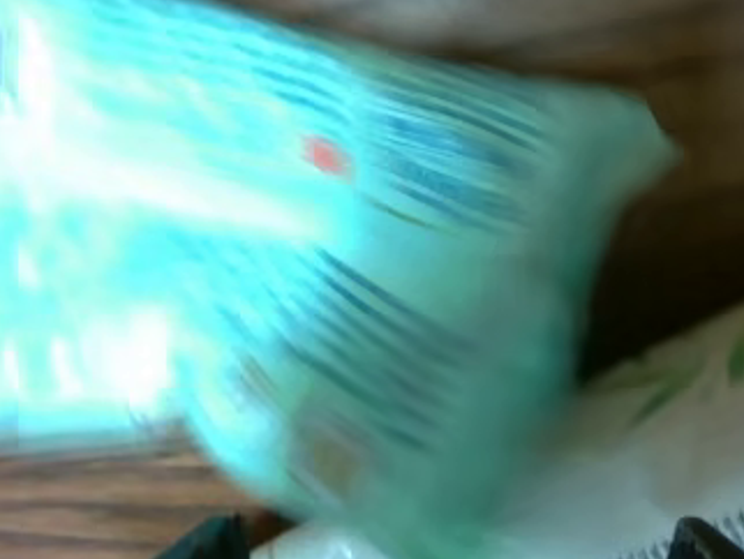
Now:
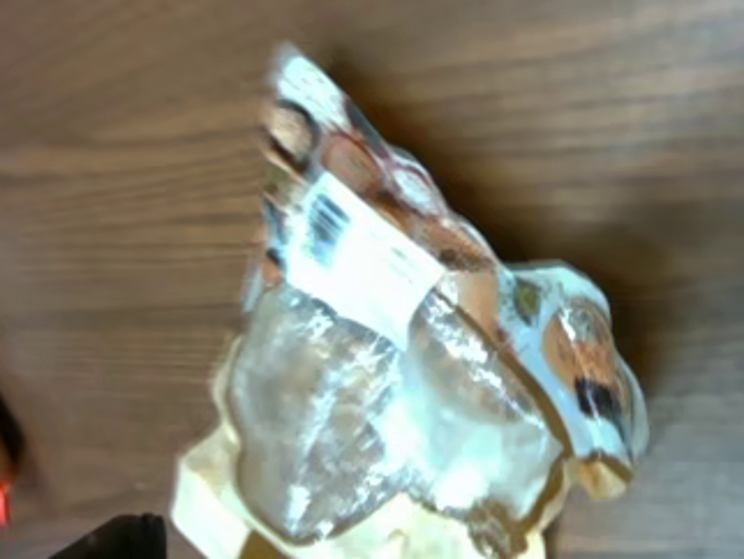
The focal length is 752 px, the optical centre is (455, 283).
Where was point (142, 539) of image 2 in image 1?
on the gripper
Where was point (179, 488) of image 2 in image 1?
out of view
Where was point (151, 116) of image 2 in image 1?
out of view
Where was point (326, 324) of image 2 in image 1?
out of view
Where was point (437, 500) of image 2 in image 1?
out of view
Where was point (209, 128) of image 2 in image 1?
out of view
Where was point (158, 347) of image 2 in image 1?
out of view
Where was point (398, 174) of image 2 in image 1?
out of view
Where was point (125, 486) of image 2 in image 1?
out of view
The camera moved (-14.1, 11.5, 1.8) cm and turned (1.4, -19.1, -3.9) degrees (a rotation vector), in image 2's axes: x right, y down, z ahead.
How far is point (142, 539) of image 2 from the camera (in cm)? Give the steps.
In image 1: it moves with the camera, so can't triangulate
Depth ≈ 9.0 cm
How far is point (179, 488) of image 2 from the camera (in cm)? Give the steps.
In image 1: out of view, so can't triangulate
Depth ≈ 33.5 cm
